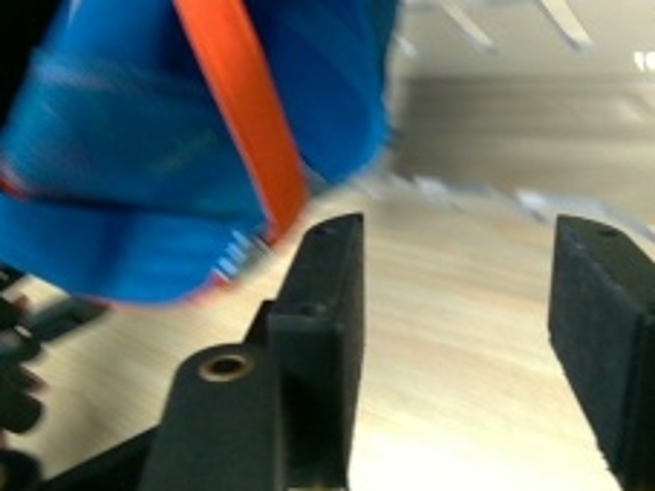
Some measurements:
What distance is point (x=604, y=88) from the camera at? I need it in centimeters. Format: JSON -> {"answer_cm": 23.0}
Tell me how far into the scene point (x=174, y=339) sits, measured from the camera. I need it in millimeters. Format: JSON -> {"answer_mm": 406}
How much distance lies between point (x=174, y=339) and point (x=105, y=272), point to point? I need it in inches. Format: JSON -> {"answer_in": 8.4}
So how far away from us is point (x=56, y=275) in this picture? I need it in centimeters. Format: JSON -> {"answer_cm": 19.7}
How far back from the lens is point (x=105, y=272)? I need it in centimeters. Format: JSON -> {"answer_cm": 20.0}
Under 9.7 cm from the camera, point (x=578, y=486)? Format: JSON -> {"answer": false}
